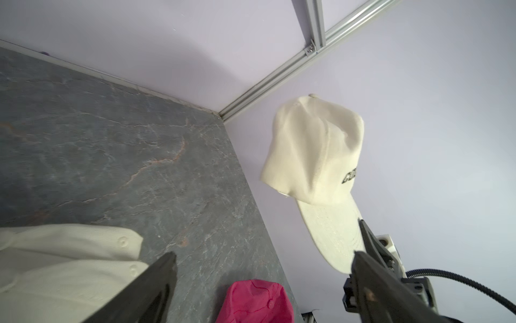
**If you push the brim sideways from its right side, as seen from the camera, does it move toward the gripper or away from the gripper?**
toward the gripper

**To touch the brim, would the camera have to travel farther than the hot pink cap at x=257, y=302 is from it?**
no

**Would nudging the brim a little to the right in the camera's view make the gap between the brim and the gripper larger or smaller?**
larger

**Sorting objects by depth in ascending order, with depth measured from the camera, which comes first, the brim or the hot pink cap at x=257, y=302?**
the brim

